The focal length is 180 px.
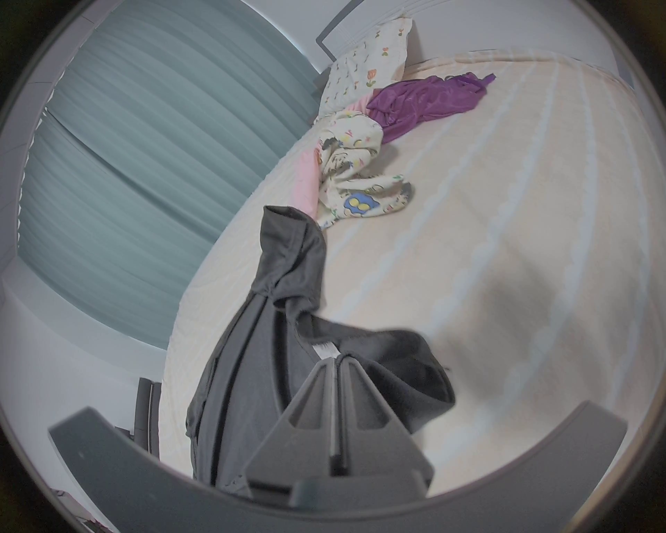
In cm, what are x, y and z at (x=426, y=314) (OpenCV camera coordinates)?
(7.9, 4.0, 13.8)

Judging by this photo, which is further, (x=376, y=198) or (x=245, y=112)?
(x=245, y=112)

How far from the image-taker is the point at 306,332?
7.11 inches

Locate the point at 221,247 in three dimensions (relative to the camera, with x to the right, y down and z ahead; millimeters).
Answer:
(-574, -101, 840)

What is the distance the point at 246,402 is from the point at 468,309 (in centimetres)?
30.0

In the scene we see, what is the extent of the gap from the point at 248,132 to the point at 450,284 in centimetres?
156.4

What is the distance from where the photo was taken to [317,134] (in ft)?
2.413

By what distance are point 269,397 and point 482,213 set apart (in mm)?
319

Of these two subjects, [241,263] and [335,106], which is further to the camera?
[335,106]

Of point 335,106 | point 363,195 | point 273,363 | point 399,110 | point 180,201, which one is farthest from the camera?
point 180,201

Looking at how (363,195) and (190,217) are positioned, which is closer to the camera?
(363,195)

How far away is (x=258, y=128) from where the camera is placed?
1090 millimetres

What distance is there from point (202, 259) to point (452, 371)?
1.823m

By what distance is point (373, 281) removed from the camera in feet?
0.614

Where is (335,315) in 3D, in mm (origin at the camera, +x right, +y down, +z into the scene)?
(4, 54, 196)

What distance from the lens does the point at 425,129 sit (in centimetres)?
25.7

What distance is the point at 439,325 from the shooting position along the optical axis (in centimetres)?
12.7

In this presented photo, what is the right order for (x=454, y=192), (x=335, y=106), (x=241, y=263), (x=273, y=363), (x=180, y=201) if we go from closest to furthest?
(x=454, y=192)
(x=273, y=363)
(x=241, y=263)
(x=335, y=106)
(x=180, y=201)

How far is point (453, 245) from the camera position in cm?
14.8

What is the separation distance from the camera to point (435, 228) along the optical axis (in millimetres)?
167

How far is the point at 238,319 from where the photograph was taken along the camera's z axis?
1.071ft

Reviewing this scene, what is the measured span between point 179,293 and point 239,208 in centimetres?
108.3

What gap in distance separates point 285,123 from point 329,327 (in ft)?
5.173
